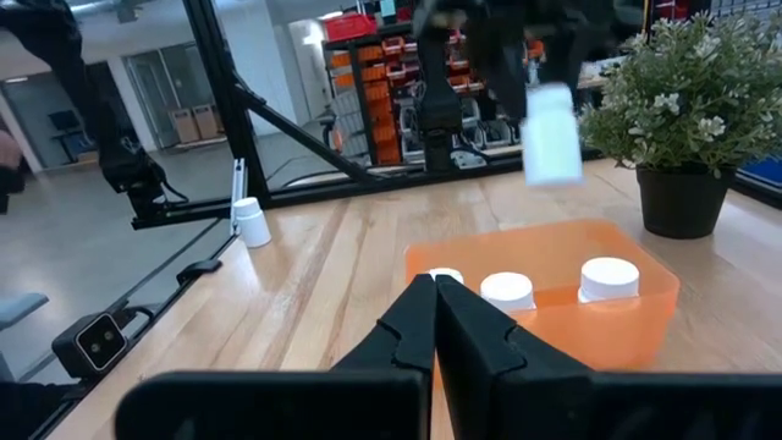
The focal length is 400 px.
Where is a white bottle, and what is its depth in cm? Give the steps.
Position in the image: (251, 220)
Edges: (243, 199), (259, 246)
Apparent size = sqrt((259 - 243)^2 + (246 - 199)^2) = 50 px
Real size ≈ 7.6 cm
Distance from the camera = focal length * real size / apparent size = 400 * 7.6 / 50 = 60.8 cm
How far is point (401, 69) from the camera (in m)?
2.403
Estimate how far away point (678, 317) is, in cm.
31.7
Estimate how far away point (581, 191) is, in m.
0.589
